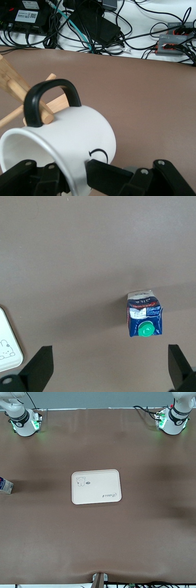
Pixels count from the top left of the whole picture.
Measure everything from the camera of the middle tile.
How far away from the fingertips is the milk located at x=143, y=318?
240 millimetres
